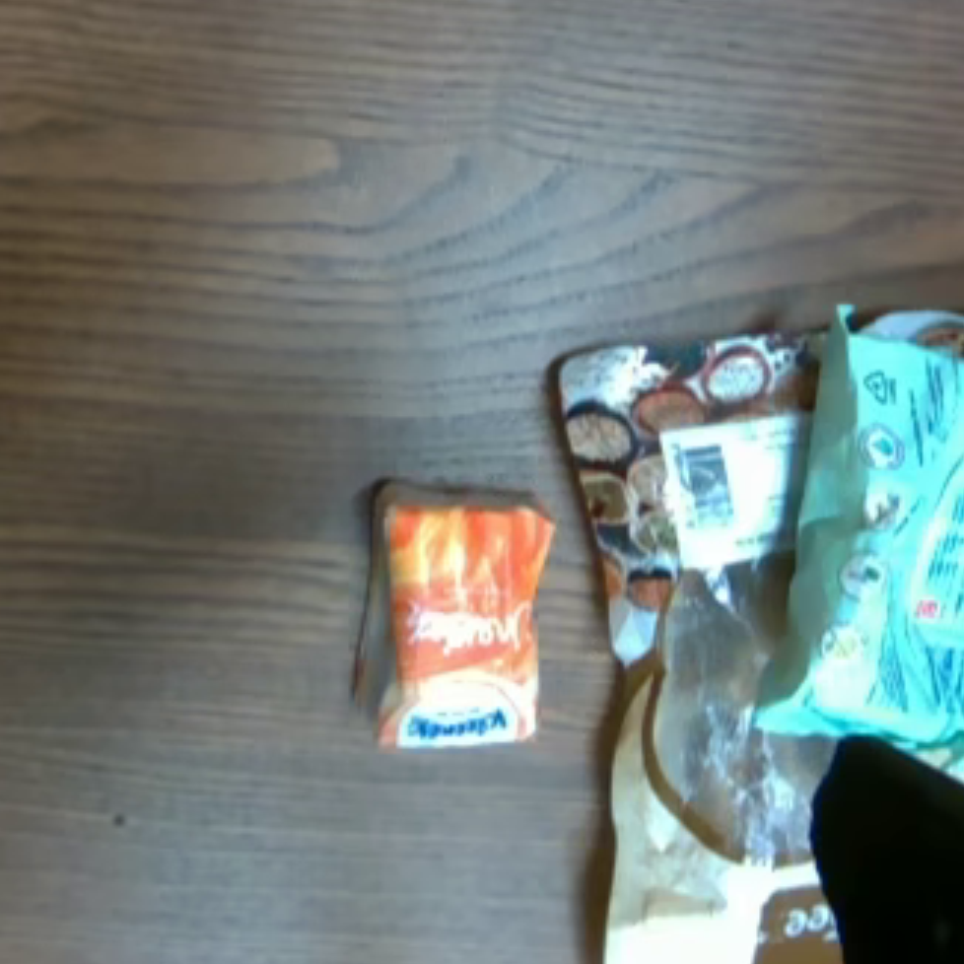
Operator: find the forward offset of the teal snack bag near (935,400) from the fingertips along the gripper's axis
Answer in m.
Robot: Something like 0.170 metres.
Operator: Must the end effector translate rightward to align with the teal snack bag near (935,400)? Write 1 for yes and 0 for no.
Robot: 1
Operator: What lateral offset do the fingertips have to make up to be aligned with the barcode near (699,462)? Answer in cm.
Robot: Probably 10.0 centimetres right.
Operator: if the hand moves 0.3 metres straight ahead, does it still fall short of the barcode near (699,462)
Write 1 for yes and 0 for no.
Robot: 0
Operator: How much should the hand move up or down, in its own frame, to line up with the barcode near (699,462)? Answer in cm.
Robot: The gripper should go 5.6 centimetres down.
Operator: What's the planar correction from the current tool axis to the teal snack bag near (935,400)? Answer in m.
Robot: Shift 0.161 metres right and 0.034 metres down.
